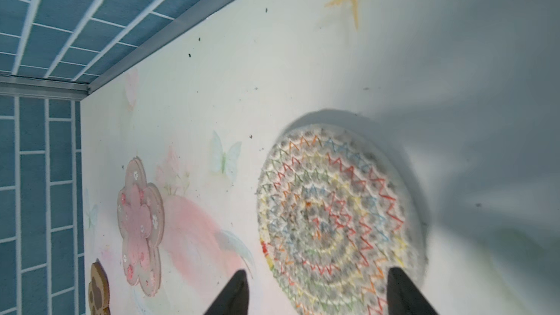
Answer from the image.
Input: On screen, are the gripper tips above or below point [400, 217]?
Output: below
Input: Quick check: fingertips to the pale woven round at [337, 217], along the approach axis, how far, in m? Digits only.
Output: 0.043
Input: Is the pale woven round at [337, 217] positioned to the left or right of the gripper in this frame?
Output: right
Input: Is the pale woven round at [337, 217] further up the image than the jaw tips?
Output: yes
